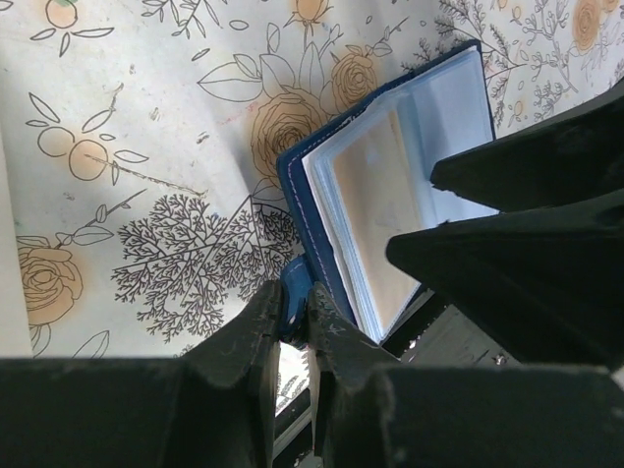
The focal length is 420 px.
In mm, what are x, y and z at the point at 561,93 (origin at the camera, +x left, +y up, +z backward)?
(-174, 98, -298)

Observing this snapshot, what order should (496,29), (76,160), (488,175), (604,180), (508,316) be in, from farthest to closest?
(496,29) > (488,175) > (604,180) > (508,316) > (76,160)

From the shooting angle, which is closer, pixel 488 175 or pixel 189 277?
pixel 189 277

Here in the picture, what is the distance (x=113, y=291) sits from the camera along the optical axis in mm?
142

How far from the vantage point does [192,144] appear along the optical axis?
0.149 m

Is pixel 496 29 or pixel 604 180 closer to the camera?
pixel 604 180

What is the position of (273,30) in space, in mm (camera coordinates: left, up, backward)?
(15, 77, -159)

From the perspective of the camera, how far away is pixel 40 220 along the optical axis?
0.125m

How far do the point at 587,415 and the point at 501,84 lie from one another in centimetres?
26.1

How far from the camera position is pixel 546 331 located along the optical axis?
5.50 inches

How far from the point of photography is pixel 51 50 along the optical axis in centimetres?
11.8

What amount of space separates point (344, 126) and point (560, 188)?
0.098m

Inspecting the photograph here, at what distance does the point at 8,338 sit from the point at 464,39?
0.242m

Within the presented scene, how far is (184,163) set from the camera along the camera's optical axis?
0.487 feet

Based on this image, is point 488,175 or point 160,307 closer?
point 160,307

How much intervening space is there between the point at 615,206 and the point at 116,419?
0.126 meters

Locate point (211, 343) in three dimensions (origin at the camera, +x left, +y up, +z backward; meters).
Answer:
(0.021, -0.023, -0.088)

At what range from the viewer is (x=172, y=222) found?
0.150m

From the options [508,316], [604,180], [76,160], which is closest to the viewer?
[76,160]

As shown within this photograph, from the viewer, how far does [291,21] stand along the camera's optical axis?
0.534 feet

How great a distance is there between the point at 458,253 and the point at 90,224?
0.400 feet

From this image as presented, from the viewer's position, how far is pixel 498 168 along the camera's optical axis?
19.0cm

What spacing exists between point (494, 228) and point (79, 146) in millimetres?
132
